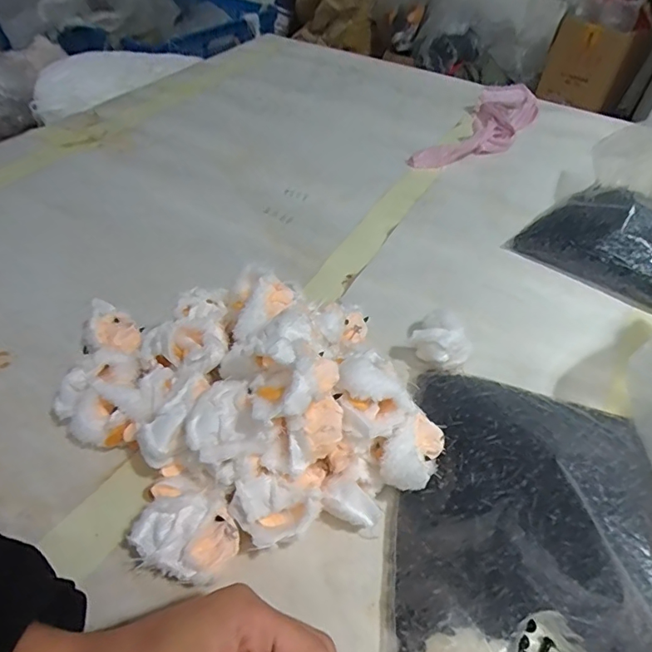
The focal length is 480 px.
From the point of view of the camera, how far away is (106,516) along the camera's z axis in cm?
33.2

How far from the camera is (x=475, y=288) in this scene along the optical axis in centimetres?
54.0

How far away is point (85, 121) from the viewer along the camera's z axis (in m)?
0.745

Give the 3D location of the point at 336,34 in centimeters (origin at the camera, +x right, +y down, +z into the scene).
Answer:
(4.7, -131.4, 214.3)

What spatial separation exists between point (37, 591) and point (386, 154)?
2.143ft

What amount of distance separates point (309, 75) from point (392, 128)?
251 millimetres

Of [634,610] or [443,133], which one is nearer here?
[634,610]

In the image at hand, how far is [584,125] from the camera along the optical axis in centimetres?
80.7

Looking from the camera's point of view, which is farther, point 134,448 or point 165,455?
point 134,448

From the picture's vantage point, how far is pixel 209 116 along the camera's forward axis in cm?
68.8

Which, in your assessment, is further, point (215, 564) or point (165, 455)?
point (165, 455)

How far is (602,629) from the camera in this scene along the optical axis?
0.246 m

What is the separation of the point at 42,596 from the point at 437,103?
86.2 cm

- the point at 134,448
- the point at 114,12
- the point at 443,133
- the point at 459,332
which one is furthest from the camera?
the point at 114,12

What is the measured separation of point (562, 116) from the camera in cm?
81.1

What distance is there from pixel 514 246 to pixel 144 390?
440 mm

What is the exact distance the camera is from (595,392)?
44.7 centimetres

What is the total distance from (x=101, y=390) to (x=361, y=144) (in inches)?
21.67

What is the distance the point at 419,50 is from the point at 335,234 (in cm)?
194.8

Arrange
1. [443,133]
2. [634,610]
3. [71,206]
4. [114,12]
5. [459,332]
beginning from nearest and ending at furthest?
[634,610] → [459,332] → [71,206] → [443,133] → [114,12]

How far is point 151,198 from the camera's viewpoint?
59.0cm

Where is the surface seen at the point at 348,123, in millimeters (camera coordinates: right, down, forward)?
(36, -331, 777)

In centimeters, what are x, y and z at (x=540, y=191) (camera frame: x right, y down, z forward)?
(30.1, -18.9, 66.8)
